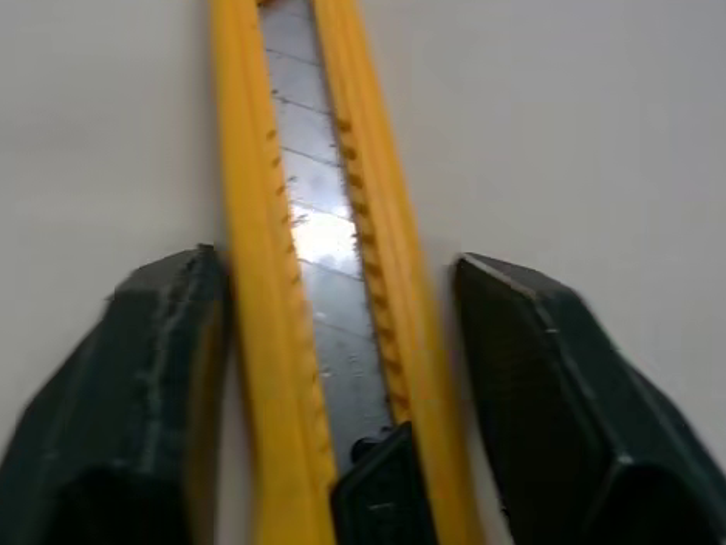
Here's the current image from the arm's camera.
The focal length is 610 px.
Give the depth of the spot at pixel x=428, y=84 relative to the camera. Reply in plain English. The distance between the lens and the spot at pixel x=428, y=84 is 0.102 metres.
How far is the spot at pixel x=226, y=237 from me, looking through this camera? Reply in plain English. From where the picture was taken, the spot at pixel x=226, y=237 is about 0.093 metres away.
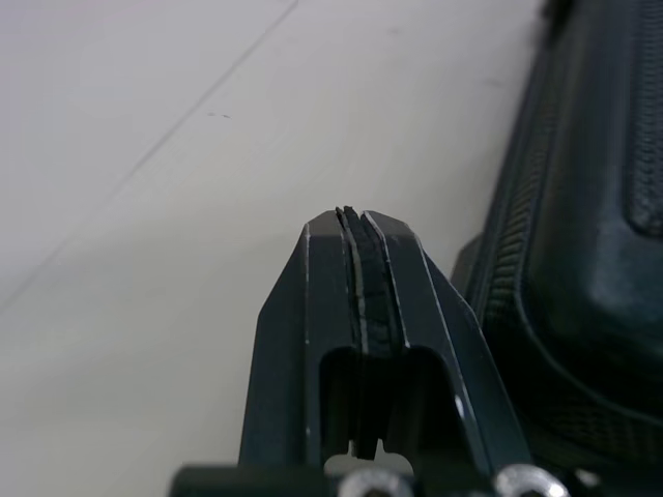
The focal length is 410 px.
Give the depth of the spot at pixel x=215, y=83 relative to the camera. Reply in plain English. The distance between the lens and the spot at pixel x=215, y=83 is 0.200 metres.
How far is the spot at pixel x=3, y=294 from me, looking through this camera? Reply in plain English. From where the picture was taken, the spot at pixel x=3, y=294 is about 0.129 metres away.
